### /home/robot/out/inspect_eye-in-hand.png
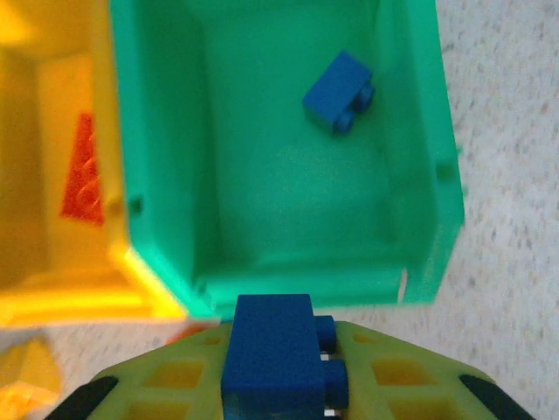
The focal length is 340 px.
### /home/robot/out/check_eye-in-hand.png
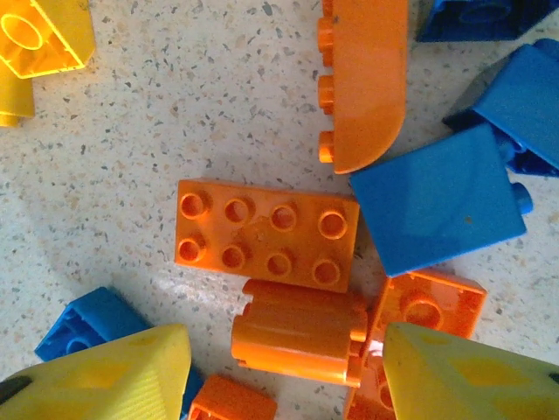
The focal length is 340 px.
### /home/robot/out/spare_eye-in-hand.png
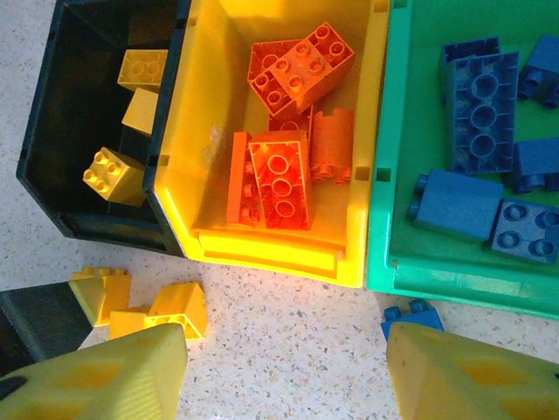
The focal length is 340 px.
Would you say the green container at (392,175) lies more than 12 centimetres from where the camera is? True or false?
true
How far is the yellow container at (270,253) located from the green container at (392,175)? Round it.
The real-world distance between the yellow container at (270,253) and the green container at (392,175) is approximately 9 centimetres.
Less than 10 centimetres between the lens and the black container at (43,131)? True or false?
false
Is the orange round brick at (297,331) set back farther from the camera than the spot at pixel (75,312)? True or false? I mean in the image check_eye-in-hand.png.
false
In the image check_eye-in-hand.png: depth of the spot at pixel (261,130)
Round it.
The distance from the camera to the spot at pixel (261,130) comes out to 13 centimetres.
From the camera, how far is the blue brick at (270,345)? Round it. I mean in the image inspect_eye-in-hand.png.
In camera coordinates, the blue brick at (270,345) has a depth of 7 centimetres.
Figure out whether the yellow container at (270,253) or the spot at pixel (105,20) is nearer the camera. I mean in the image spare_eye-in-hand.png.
The nearer to the camera, of the spot at pixel (105,20) and the yellow container at (270,253), is the yellow container at (270,253).
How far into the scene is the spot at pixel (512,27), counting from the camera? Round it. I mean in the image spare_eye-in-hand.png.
Along the camera's viewing axis, the spot at pixel (512,27) is 21 centimetres out.
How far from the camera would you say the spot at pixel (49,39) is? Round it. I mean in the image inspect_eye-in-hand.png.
The spot at pixel (49,39) is at a depth of 21 centimetres.
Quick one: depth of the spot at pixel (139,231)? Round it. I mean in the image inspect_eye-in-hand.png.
Looking through the camera, the spot at pixel (139,231) is about 13 centimetres away.
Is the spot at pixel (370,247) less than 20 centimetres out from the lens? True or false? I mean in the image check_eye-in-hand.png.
true
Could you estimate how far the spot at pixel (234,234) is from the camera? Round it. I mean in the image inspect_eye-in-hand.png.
The spot at pixel (234,234) is at a depth of 20 centimetres.
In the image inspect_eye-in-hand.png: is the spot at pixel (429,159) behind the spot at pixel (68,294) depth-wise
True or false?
false
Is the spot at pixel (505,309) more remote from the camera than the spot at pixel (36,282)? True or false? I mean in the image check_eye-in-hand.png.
false
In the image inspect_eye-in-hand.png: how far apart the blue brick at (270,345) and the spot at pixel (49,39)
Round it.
The vector from the blue brick at (270,345) to the spot at pixel (49,39) has a length of 24 centimetres.
